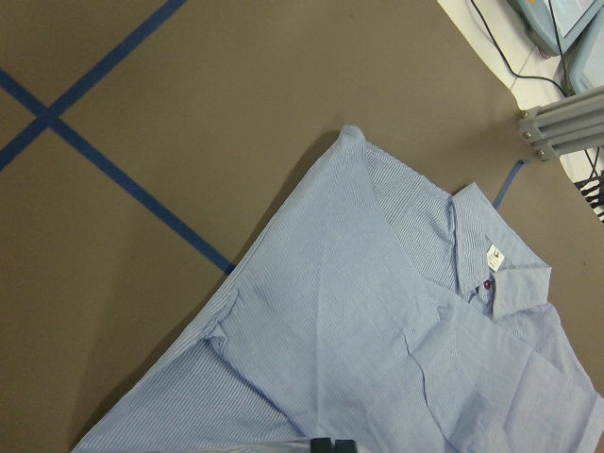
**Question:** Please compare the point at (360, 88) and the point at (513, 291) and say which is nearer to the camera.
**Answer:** The point at (360, 88).

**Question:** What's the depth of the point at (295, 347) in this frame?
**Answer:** Approximately 39 cm.

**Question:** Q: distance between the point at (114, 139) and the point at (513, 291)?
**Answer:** Approximately 47 cm.

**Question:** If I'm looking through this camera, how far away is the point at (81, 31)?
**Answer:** Approximately 34 cm.

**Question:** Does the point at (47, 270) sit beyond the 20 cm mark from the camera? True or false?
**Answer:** True.

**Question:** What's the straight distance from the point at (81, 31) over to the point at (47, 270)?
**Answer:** Approximately 18 cm.

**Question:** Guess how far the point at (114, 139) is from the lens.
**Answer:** Approximately 34 cm.

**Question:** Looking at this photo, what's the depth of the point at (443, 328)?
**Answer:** Approximately 48 cm.

